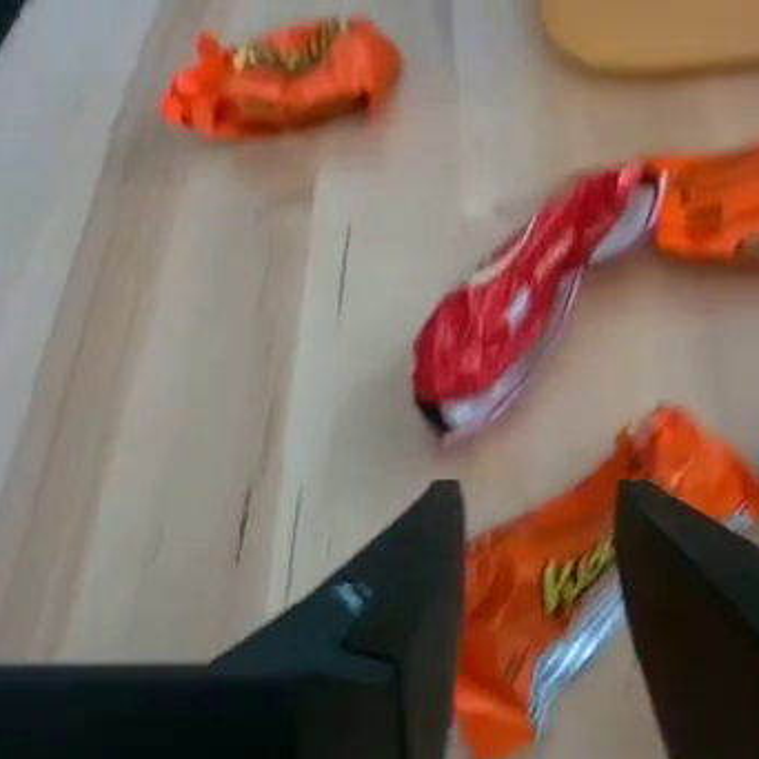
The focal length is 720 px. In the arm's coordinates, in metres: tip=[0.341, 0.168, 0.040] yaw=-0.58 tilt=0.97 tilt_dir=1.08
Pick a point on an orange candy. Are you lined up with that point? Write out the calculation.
Orange candy: pixel (558, 582)
Spot straight below the gripper: (568, 587)
Gap right in the image ≈ -0.002 m
Gap up in the image ≈ 0.001 m
Image right, in the arm's axes = (cos(yaw), sin(yaw)) = (cos(-0.58), sin(-0.58)) = (0.836, -0.548)
Image up, in the arm's axes = (-sin(yaw), cos(yaw)) = (0.548, 0.836)
Move = gap right × image right + gap up × image up = -0.002 × (0.836, -0.548) + 0.001 × (0.548, 0.836) = (-0.001, 0.002) m
New position = tip + move = (0.341, 0.168) + (-0.001, 0.002) = (0.340, 0.170) m
Distance to move = √((-0.001)² + 0.002²) = 0.002 m
Lined up (within 0.02 m)? 0.002 < 0.02, so yes
